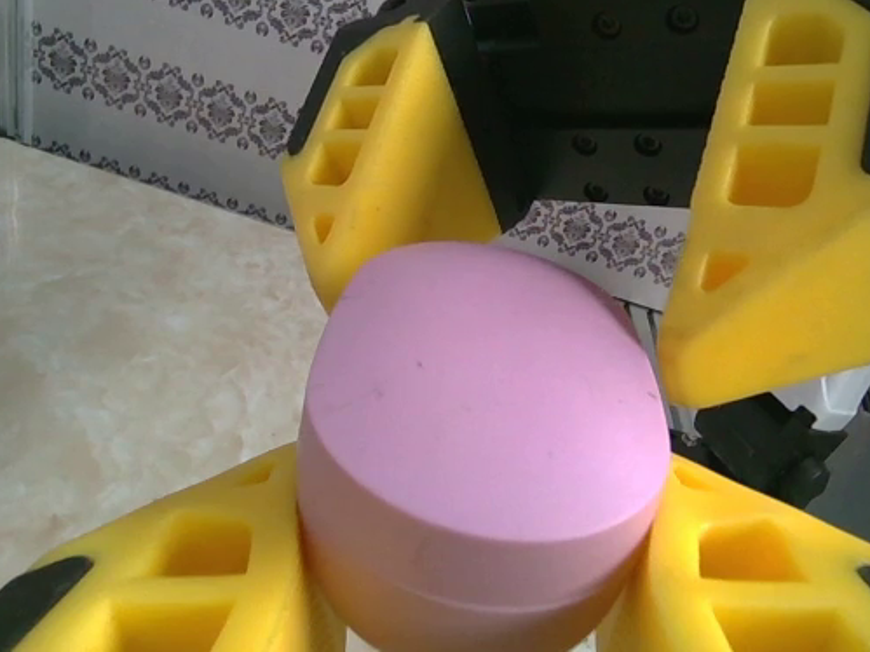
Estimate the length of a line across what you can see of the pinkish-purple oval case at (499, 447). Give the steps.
Real size ≈ 3.7 cm
Opposite edges: (299, 447), (668, 447)
Size in pixels = 668 - 299 = 369 px
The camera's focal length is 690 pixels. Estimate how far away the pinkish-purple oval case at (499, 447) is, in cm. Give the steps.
Depth = focal length · real size / size in pixels = 690 · 3.7 / 369 = 6.9 cm
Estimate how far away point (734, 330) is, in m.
0.088
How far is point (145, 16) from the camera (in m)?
0.715
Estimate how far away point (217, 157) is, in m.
0.782
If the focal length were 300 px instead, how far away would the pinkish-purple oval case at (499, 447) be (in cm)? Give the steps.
Depth = focal length · real size / size in pixels = 300 · 3.7 / 369 = 3.0 cm
